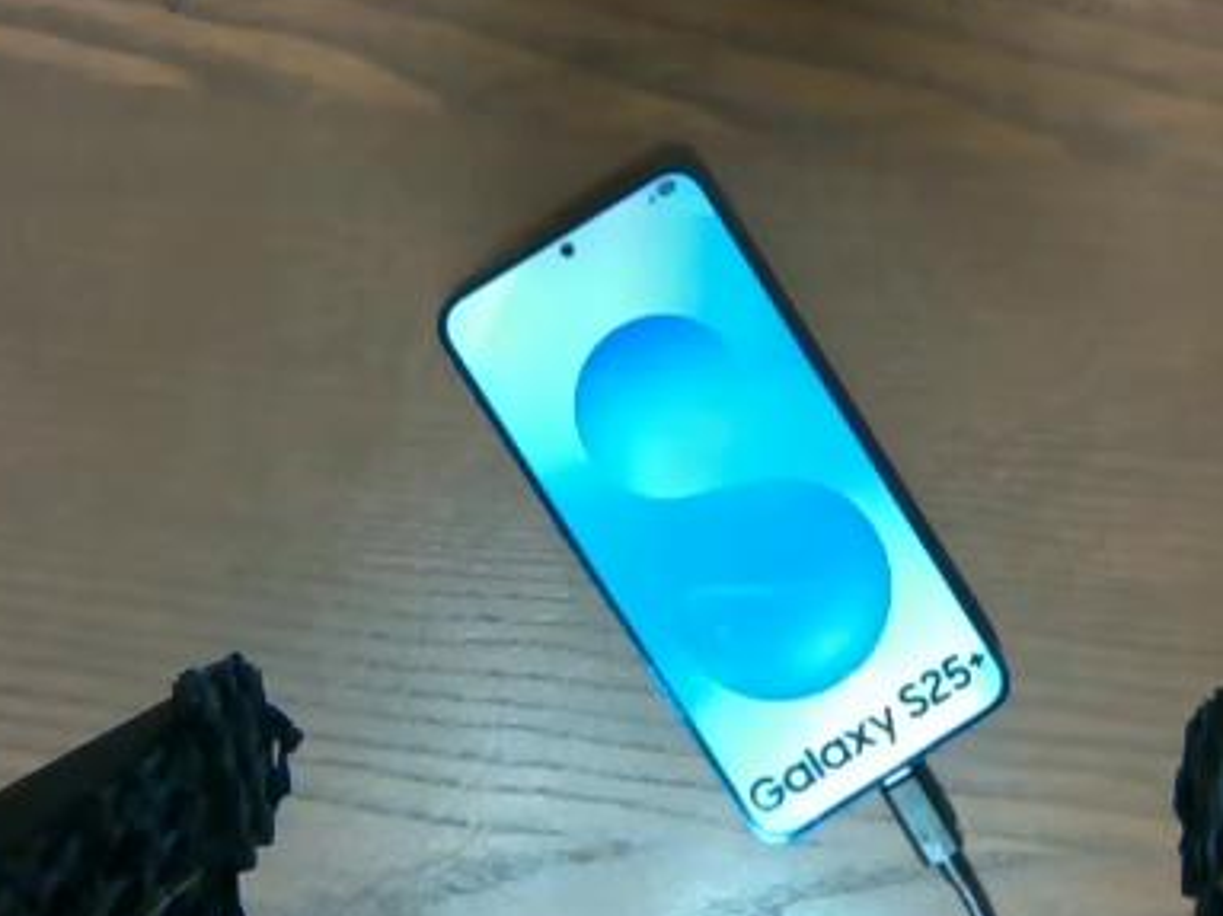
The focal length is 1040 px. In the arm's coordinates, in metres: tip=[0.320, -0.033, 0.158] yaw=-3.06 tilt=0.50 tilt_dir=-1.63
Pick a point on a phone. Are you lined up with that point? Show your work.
Phone: at (723, 534)
Spot straight below the gripper: (673, 549)
Offset right in the picture ≈ 0.011 m
Offset up in the picture ≈ 0.003 m
Picture right, in the arm's axes = (cos(yaw), sin(yaw)) = (cos(-3.06), sin(-3.06)) = (-0.997, -0.082)
Picture up, in the arm's axes = (-sin(yaw), cos(yaw)) = (0.082, -0.997)
Move = offset right × picture right + offset up × picture up = 0.011 × (-0.997, -0.082) + 0.003 × (0.082, -0.997) = (-0.011, -0.004) m
New position = tip + move = (0.320, -0.033) + (-0.011, -0.004) = (0.309, -0.037) m
Length of the move = √((-0.011)² + (-0.004)²) = 0.012 m
Lined up (within 0.02 m)? 0.012 < 0.02, so yes
